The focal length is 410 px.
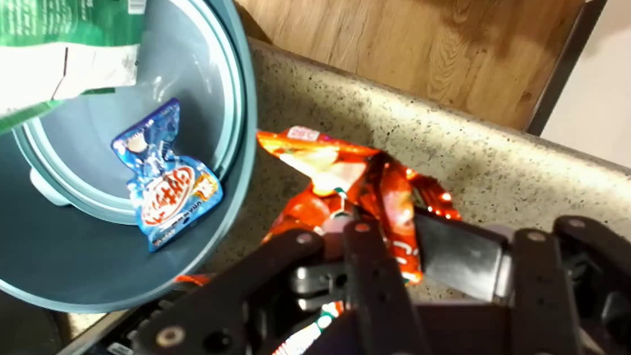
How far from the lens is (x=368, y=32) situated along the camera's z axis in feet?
3.807

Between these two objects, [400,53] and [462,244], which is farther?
[400,53]

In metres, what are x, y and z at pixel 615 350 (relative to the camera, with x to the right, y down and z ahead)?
(0.070, 0.041, 0.099)

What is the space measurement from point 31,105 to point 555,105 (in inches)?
43.49

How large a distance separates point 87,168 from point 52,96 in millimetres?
126

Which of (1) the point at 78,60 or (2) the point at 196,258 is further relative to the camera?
(2) the point at 196,258

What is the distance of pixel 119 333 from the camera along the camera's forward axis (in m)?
0.293

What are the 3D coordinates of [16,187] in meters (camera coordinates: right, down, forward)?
(-0.262, 0.009, 0.354)

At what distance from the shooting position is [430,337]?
3.46 inches

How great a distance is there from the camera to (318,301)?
0.124m

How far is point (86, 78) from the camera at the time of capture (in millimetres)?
279

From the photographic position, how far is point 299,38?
3.916 feet

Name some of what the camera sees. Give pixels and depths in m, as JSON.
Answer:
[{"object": "crumpled red-orange sachet", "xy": [329, 178], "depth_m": 0.166}, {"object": "blue dish", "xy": [54, 256], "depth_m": 0.336}]

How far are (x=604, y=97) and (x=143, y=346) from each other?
0.957 metres

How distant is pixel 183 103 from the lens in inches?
14.17

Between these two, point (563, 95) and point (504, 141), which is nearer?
point (504, 141)

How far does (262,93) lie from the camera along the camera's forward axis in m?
0.368

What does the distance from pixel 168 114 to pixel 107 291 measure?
0.148m
